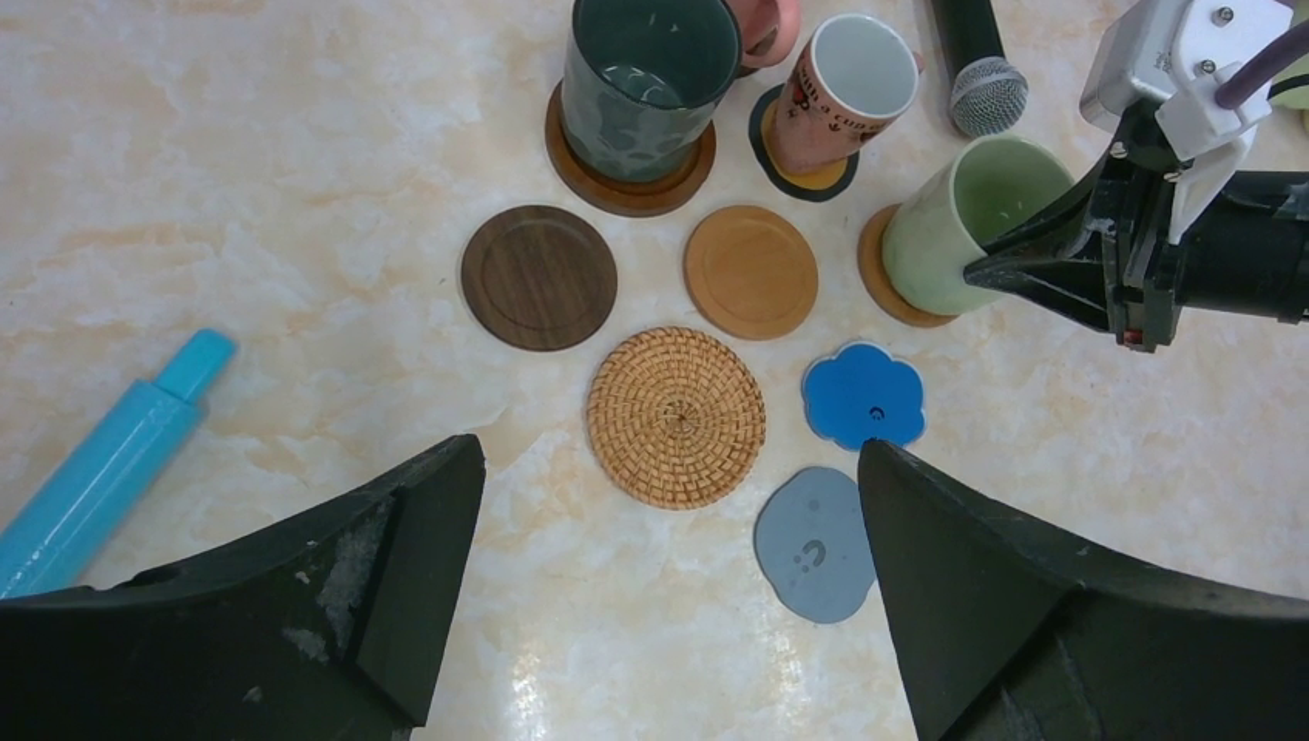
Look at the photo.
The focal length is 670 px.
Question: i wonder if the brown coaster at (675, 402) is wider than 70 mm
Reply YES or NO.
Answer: YES

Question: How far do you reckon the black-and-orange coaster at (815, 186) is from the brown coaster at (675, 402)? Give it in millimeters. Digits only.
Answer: 186

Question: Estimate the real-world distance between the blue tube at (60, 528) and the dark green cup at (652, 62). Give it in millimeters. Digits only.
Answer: 380

